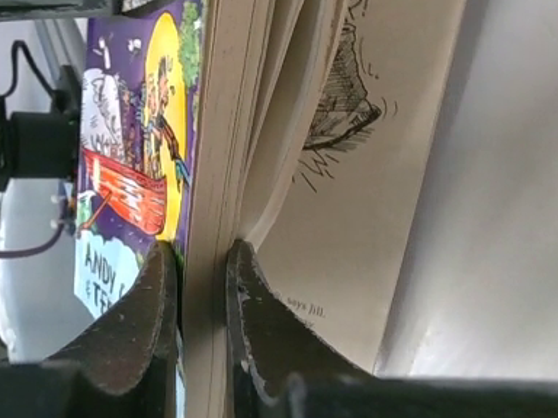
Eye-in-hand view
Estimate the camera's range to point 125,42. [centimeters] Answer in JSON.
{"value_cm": 17.8}
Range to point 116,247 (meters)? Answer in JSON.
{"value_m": 0.196}
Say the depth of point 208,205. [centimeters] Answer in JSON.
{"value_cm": 12.2}
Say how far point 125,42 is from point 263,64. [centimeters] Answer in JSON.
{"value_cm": 8.2}
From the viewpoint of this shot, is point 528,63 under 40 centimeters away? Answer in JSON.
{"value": true}
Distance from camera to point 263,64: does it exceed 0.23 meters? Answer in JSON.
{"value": false}
